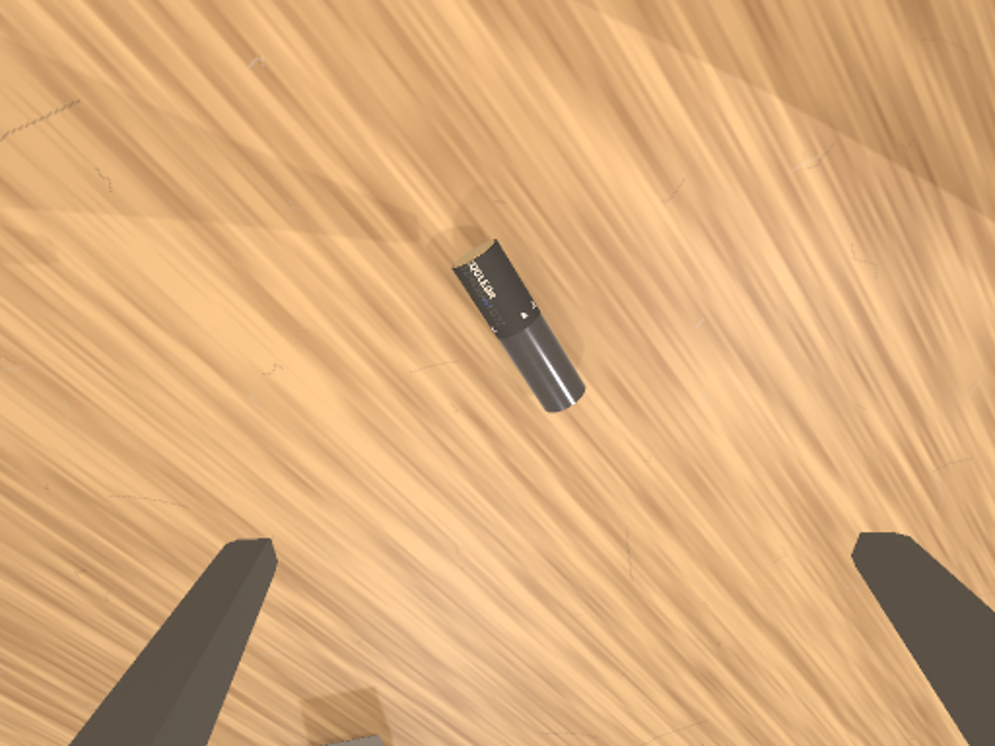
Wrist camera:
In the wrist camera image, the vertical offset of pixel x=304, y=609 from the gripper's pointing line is 0.14 m down.
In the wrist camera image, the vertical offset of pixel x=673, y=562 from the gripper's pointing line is 0.13 m down.
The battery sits 0.10 m from the gripper's fingertips.
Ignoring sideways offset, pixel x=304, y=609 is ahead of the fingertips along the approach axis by 0.10 m.
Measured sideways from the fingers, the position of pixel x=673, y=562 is 0.07 m right.
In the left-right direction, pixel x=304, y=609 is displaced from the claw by 0.10 m left.
